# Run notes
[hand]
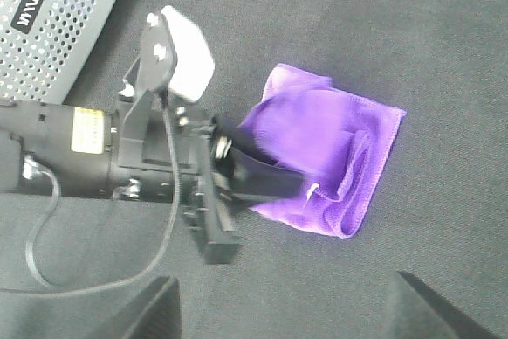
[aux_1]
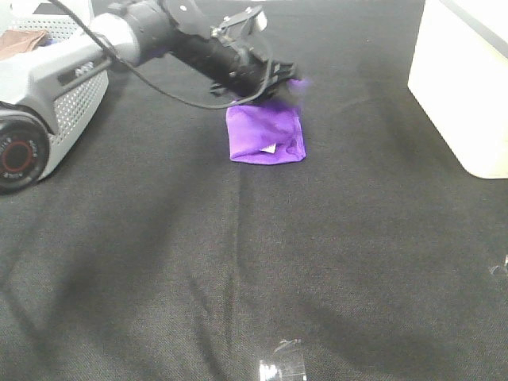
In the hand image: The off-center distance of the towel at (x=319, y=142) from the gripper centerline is 1.7 inches to the right.
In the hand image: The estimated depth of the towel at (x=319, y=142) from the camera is 15.9 inches.
